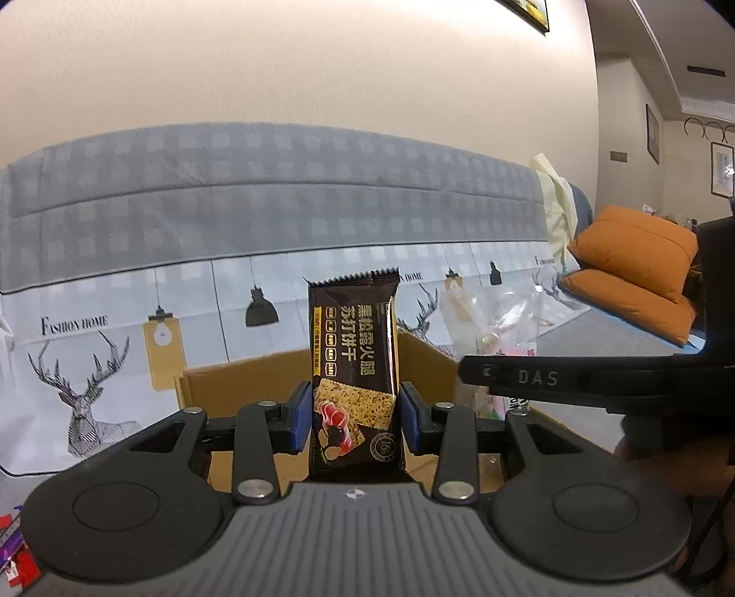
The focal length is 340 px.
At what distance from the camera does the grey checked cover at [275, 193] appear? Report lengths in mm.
Around 581 millimeters.
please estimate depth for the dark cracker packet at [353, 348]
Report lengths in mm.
Around 143 millimeters.
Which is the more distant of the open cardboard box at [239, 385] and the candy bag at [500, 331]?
The open cardboard box.
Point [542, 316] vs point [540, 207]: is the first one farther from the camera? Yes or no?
No.
